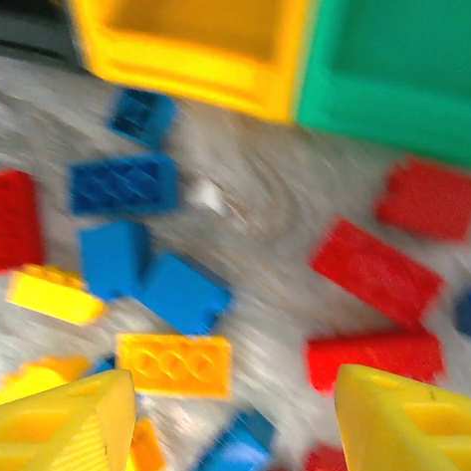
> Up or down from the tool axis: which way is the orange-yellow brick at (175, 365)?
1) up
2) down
2) down
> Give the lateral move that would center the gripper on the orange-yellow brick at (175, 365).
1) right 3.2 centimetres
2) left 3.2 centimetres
2) left 3.2 centimetres
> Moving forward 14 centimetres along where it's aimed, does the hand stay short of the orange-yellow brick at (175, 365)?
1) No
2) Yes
1) No
